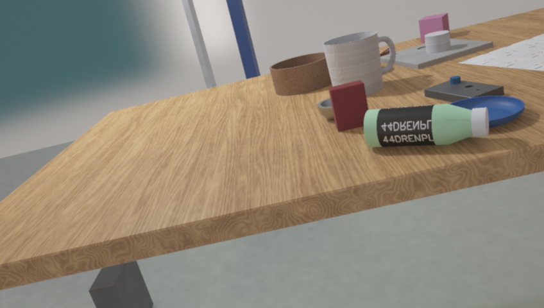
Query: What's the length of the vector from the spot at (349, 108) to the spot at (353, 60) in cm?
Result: 15.8
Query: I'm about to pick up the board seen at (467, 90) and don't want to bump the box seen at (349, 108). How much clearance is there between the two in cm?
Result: 10.7
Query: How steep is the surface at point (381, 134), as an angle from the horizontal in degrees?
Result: 89
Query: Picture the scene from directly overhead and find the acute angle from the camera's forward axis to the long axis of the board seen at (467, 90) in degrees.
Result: 16
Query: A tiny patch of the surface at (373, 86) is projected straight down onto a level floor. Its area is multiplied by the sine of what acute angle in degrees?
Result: 3
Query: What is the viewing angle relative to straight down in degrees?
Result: 70
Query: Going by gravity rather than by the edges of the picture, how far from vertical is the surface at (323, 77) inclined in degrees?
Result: 1
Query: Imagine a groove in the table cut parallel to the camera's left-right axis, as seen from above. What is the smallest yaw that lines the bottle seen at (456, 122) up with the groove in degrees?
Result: 29
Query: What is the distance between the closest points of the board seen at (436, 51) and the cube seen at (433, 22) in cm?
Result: 2.7
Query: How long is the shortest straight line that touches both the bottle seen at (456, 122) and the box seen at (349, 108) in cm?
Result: 5.8
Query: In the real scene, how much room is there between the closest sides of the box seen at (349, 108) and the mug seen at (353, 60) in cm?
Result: 12.8
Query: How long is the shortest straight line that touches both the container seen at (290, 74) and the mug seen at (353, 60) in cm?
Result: 5.2
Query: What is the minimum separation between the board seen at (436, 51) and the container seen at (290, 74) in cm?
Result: 11.7
